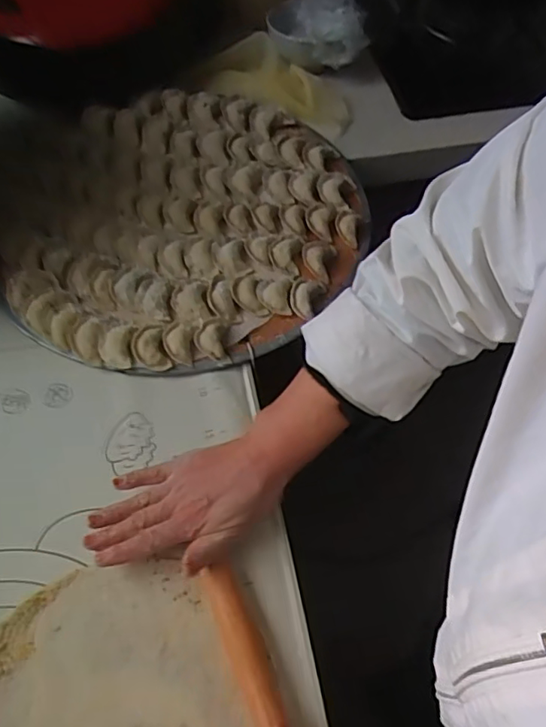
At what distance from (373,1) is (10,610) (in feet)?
2.760

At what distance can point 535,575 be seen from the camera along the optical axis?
0.228m

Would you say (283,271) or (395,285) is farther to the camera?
(283,271)

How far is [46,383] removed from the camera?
556 mm

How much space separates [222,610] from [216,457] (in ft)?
0.389

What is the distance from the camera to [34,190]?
65.9cm

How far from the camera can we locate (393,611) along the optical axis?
93.1 centimetres

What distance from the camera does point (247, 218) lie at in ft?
2.189

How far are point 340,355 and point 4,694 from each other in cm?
34.4

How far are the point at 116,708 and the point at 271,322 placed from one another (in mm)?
362

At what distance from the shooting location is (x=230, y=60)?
32.90 inches

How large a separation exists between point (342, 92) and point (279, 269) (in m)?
0.331

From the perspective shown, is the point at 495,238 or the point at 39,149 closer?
the point at 495,238

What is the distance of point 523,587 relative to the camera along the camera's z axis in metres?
0.232

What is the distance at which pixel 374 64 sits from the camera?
2.635ft

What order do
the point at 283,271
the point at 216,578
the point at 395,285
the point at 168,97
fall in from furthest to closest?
the point at 168,97, the point at 283,271, the point at 216,578, the point at 395,285

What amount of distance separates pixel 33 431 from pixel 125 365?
10.2 centimetres

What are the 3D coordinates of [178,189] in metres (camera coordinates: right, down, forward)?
(-0.112, -0.207, 0.684)

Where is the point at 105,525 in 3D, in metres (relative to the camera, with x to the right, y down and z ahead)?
(-0.136, 0.131, 0.463)

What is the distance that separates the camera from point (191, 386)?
559 millimetres

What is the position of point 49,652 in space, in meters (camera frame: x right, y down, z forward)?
(-0.168, 0.218, 0.428)

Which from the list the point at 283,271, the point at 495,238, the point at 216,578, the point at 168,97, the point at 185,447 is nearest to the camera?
the point at 495,238

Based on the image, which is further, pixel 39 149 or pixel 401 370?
pixel 39 149
